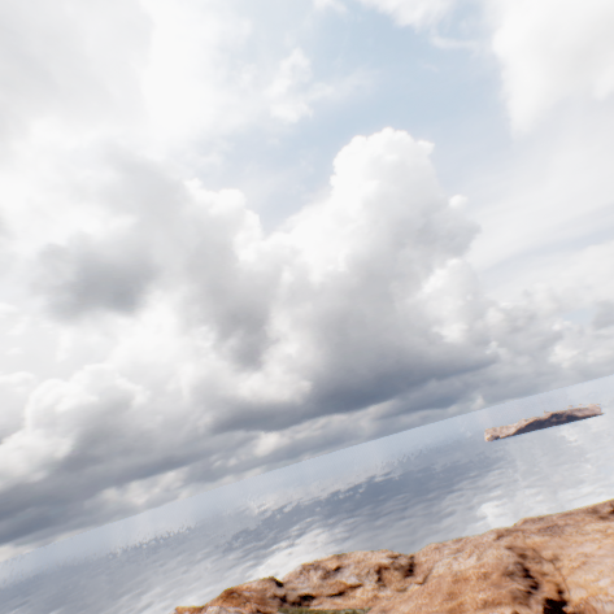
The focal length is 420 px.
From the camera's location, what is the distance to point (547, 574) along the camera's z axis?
32.8 m

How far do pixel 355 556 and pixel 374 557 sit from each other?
7.45 ft

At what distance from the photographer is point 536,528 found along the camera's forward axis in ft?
138

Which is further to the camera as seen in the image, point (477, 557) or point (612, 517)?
point (612, 517)

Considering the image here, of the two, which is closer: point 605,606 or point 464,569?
point 605,606

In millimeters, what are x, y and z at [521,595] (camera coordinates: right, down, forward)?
(13842, 18682, 27017)

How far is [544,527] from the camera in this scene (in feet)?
138

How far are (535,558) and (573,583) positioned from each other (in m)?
5.15

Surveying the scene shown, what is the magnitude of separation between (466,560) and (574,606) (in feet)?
34.5

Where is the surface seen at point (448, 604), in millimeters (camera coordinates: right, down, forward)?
(9499, 20010, 28072)

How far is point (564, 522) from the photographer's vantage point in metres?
44.4

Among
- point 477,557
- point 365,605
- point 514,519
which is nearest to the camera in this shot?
point 365,605

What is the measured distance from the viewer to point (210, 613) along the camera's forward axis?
81.4 feet

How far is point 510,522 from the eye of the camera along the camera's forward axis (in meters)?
77.0

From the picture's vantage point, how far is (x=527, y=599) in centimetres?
2674

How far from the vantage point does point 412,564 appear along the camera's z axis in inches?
1580

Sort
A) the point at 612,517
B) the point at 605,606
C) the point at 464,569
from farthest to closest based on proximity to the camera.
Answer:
the point at 612,517, the point at 464,569, the point at 605,606

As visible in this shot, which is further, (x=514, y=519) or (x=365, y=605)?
(x=514, y=519)

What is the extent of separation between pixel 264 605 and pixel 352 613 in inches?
255

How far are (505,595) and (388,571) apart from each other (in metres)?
14.0

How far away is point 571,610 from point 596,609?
161cm

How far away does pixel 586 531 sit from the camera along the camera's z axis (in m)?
39.8

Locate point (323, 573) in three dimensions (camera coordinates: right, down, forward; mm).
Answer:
(1531, 24041, 37649)
